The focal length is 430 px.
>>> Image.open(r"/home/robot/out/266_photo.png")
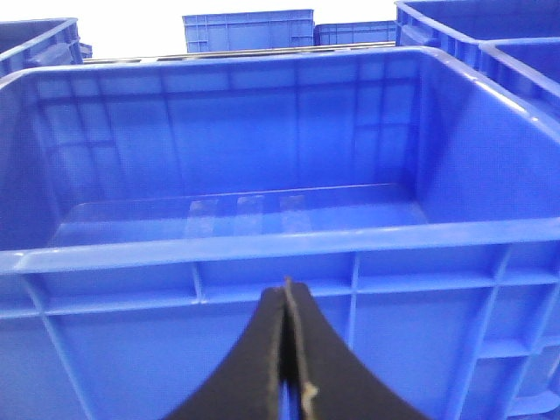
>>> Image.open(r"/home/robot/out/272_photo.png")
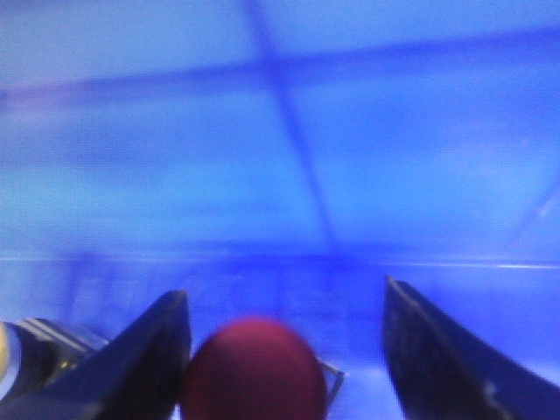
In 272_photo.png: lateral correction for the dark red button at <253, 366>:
Left by 0.8cm.
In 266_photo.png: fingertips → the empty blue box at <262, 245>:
5.3cm.
